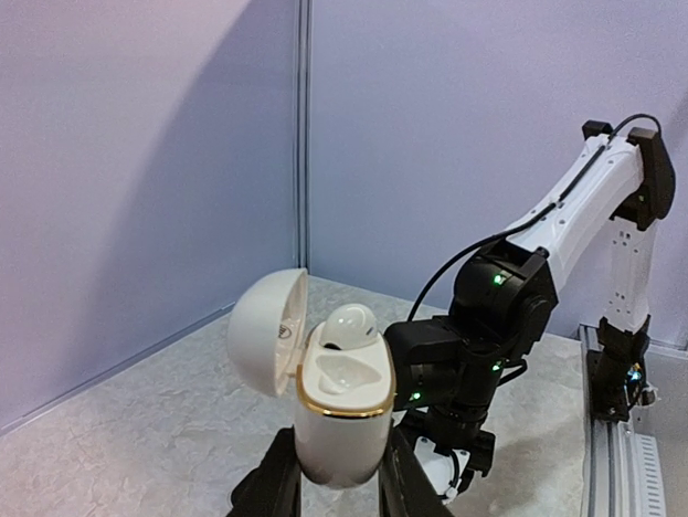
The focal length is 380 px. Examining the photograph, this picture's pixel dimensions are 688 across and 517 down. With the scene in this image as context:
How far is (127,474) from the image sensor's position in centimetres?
36.2

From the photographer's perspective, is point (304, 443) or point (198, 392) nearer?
point (304, 443)

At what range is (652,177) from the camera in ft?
0.989

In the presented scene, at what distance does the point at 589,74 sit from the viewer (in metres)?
0.576

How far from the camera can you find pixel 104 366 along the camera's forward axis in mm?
555

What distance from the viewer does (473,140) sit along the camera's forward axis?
73.9 centimetres

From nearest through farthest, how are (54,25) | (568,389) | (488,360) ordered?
(488,360), (54,25), (568,389)

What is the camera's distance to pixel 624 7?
1.602ft

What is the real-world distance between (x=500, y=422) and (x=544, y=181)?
48.4cm

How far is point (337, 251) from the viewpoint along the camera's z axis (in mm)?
993

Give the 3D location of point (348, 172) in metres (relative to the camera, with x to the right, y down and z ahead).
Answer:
(0.011, -0.210, 0.909)

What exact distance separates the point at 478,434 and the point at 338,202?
699mm

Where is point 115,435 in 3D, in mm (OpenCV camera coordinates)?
(-316, 248, 417)

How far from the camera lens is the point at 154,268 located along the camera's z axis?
2.070 ft

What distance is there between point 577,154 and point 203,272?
0.803 meters

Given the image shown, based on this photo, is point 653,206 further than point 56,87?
No

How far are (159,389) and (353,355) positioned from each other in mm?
557

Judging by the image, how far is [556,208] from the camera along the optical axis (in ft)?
0.995

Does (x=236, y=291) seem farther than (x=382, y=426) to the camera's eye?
Yes

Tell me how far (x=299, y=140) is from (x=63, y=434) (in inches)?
32.48

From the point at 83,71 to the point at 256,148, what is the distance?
43.8cm

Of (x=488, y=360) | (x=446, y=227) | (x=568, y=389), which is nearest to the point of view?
(x=488, y=360)

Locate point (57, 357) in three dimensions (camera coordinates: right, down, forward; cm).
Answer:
(-46.0, 16.2, 47.2)
